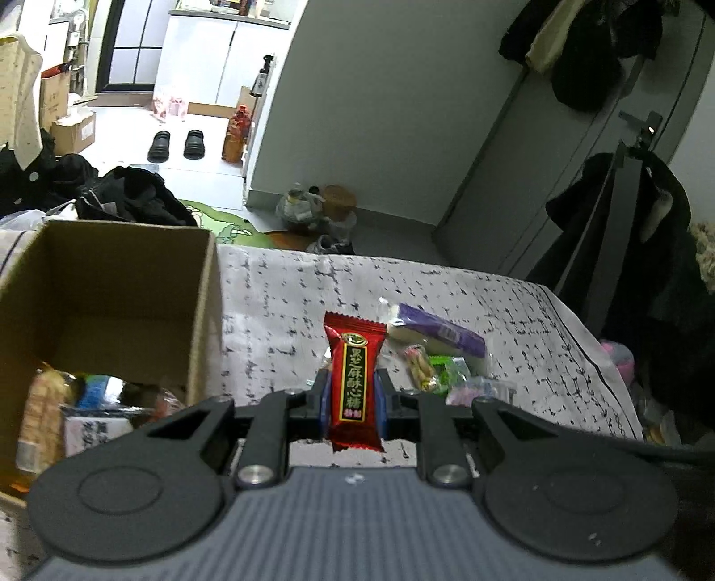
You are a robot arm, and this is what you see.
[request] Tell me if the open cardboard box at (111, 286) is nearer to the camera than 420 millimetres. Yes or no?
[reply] yes
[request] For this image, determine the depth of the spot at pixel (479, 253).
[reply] The camera is 1314 millimetres from the spot at pixel (479, 253).
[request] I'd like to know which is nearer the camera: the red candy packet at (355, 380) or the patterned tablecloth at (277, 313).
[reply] The closer one is the red candy packet.
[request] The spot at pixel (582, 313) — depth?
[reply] 475 millimetres or so.
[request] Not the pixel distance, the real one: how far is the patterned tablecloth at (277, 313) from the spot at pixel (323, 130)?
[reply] They're about 1028 millimetres apart.
